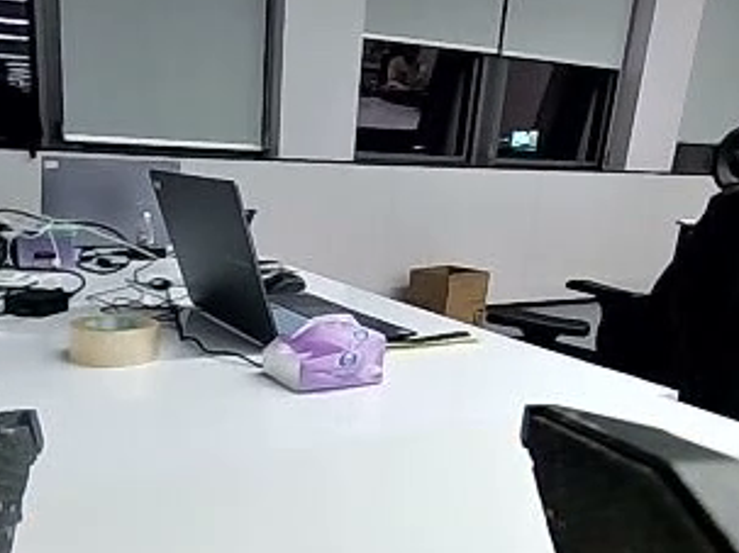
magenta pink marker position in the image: magenta pink marker not visible
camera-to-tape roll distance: 33.5in
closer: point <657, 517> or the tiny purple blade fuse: no tiny purple blade fuse in this image
